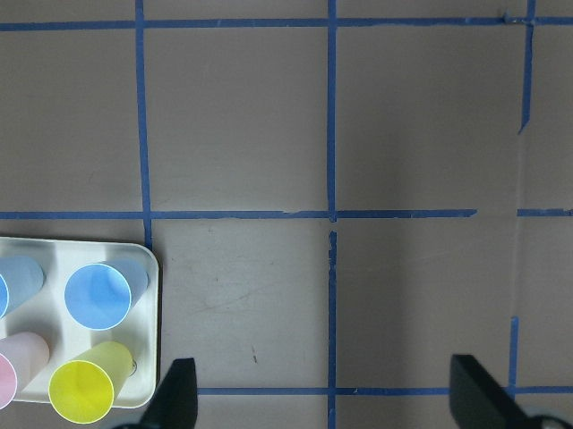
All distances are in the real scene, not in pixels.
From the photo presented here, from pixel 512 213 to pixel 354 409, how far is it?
13.13 inches

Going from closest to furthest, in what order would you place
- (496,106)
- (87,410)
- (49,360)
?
1. (87,410)
2. (496,106)
3. (49,360)

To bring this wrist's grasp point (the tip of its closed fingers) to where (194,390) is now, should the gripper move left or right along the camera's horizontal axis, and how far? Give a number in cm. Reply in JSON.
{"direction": "left", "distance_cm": 4.5}

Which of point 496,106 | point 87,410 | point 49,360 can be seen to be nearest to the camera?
point 87,410

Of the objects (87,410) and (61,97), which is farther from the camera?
(61,97)

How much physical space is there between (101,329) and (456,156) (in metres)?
0.473

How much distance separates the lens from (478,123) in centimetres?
52.4

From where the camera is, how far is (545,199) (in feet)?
1.744

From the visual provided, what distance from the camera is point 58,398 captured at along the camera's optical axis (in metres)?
0.477

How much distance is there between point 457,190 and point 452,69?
15.2 centimetres

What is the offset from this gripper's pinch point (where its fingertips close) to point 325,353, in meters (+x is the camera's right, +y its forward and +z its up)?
(0.036, 0.393, -0.126)

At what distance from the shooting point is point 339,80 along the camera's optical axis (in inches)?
20.50

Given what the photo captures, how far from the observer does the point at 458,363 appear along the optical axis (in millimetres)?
138

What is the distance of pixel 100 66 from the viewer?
52.3 cm

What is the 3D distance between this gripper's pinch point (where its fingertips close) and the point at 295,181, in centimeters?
38.7

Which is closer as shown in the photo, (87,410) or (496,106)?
(87,410)

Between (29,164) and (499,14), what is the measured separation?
0.623 metres

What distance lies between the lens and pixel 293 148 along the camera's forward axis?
529 mm

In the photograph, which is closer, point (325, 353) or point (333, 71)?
point (333, 71)

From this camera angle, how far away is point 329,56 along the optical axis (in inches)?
20.41

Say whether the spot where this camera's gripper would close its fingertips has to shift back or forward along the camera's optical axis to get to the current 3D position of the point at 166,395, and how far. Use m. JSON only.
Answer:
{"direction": "back", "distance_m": 0.041}

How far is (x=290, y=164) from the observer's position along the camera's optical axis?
0.531m

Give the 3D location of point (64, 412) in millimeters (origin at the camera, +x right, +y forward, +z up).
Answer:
(-258, 475, -226)

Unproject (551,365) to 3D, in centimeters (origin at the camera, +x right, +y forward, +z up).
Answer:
(34.9, 55.2, -19.9)

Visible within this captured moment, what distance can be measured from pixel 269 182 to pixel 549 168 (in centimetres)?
35.8

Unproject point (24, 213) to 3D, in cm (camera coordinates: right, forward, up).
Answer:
(-34.5, 54.1, 0.4)

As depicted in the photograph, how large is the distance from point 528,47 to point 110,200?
1.846ft
